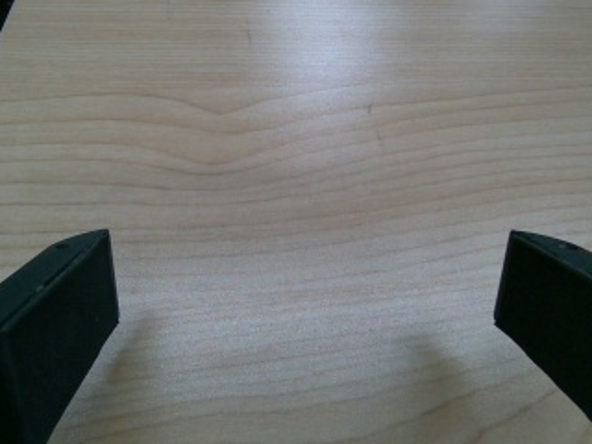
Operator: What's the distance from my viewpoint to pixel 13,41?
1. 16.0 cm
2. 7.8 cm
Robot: 1. 16.0 cm
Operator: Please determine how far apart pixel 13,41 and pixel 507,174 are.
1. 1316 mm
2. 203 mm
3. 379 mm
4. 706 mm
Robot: 2. 203 mm
